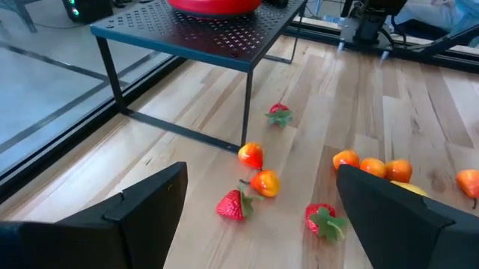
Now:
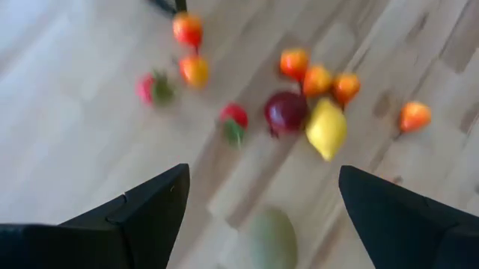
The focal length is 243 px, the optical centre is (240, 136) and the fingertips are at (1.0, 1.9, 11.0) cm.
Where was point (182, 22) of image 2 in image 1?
[248, 147]
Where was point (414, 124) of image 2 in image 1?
out of view
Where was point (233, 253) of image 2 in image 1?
out of view
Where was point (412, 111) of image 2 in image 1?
[467, 177]
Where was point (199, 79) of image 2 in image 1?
[276, 187]
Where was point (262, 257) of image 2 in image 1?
out of view
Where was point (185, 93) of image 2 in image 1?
[263, 207]
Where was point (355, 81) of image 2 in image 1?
[405, 162]
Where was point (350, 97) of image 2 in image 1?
[409, 177]
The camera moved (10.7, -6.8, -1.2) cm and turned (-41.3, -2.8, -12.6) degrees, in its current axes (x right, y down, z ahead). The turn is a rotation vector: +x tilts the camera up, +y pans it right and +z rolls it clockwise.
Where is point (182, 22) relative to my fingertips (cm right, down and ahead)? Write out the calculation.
In image 1: (248, 147)
Lens distortion: small
Corrected for the turn = (248, 147) rotated by (41.3, 2.8, 12.6) degrees = (285, -53)
Parallax in x = 285 - 182 = 103 px
Pixels from centre = 285 - 240 = 45 px
Depth = (focal length * move right - pixels from centre * move ahead) / parallax = (243 * 10.7 - 45 * (-1.2)) / 103 = (2600.1 - (-54)) / 103 = 2654.1 / 103 = 25.8 cm
Right of the camera = (x - centre x) * depth / focal length = (182 - 240) * 25.8 / 243 = -6.2 cm
Down from the camera = (y - centre y) * depth / focal length = (22 - 136) * 25.8 / 243 = -12.1 cm
Offset = (right, down, depth) - fingertips = (-6.2, -12.1, 25.8) - (1.0, 1.9, 11.0) = (-7.2, -14.0, 14.8) cm
Between the fingers? no
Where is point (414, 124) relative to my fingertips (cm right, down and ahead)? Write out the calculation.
In image 1: out of view, so can't triangulate
Depth by eye ~ 28.4 cm
Right of the camera ~ 20.5 cm
Down from the camera ~ -1.4 cm
Offset = (right, down, depth) - fingertips = (20.5, -1.4, 28.4) - (1.0, 1.9, 11.0) = (19.5, -3.3, 17.4) cm
Between the fingers? no
